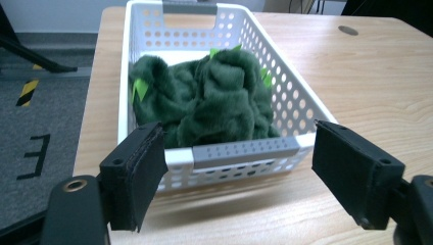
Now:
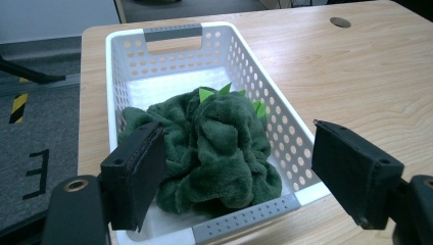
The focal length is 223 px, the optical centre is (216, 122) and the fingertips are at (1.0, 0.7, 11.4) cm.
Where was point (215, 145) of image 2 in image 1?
[222, 83]
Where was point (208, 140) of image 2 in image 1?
[215, 80]
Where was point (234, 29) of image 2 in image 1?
[247, 12]
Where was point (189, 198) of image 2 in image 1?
[191, 129]
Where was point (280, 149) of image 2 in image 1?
[283, 119]
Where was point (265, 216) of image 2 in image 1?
[264, 150]
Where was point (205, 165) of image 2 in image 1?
[211, 98]
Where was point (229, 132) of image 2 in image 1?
[236, 72]
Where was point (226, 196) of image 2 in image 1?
[228, 131]
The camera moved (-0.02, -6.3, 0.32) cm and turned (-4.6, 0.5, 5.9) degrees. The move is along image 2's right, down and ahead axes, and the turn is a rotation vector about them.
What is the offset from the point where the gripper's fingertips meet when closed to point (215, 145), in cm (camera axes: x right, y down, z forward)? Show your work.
In image 1: (222, 83)
Lens distortion: small
Corrected for the turn = (222, 83) rotated by (4.6, -0.5, -5.9) degrees = (215, 64)
Disparity in y = 64 − 145 = -81 px
Pixels from centre = 64 − 122 = -58 px
Depth = (focal length × move down − pixels from centre × move ahead) / disparity = (223 × (-6.3) − (-58) × 0.32) / (-81) = (-1404.9 − (-18.56)) / (-81) = -1386.34 / (-81) = 17.1 cm
Right of the camera = (x − centre x) × depth / focal length = (215 − 216) × 17.1 / 223 = -0.1 cm
Down from the camera = (y − centre y) × depth / focal length = (145 − 122) × 17.1 / 223 = 1.8 cm
From the fingertips = (right, down, depth) − fingertips = (-0.1, 1.8, 17.1) − (1.0, 0.7, 11.4) = (-1.1, 1.1, 5.7) cm
Between the fingers? no
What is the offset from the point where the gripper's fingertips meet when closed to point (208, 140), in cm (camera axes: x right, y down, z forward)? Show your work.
In image 1: (215, 80)
Lens distortion: small
Corrected for the turn = (215, 80) rotated by (4.6, -0.5, -5.9) degrees = (208, 62)
Disparity in y = 62 − 140 = -78 px
Pixels from centre = 62 − 122 = -60 px
Depth = (focal length × move down − pixels from centre × move ahead) / disparity = (223 × (-6.3) − (-60) × 0.32) / (-78) = (-1404.9 − (-19.2)) / (-78) = -1385.7 / (-78) = 17.8 cm
Right of the camera = (x − centre x) × depth / focal length = (208 − 216) × 17.8 / 223 = -0.6 cm
Down from the camera = (y − centre y) × depth / focal length = (140 − 122) × 17.8 / 223 = 1.4 cm
From the fingertips = (right, down, depth) − fingertips = (-0.6, 1.4, 17.8) − (1.0, 0.7, 11.4) = (-1.6, 0.7, 6.4) cm
Between the fingers? no
